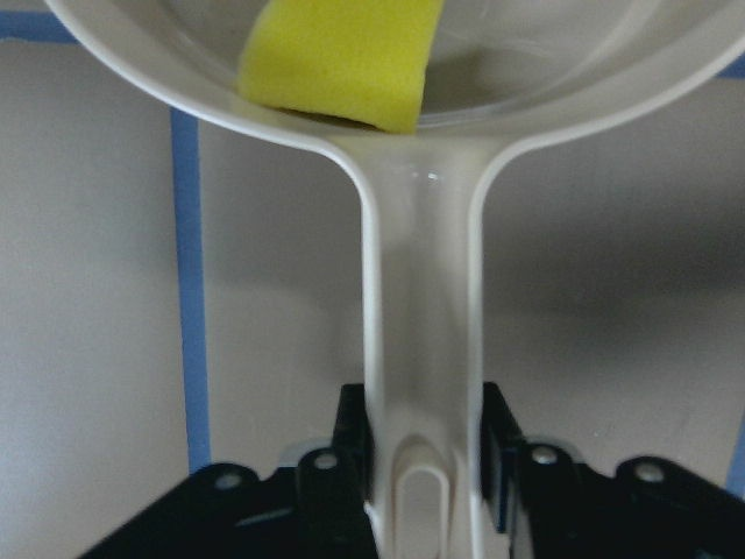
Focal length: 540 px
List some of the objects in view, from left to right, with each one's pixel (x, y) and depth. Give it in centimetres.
blue tape: [14, 25]; 19.2 cm
blue tape: [184, 127]; 20.3 cm
yellow sponge: [364, 61]; 16.3 cm

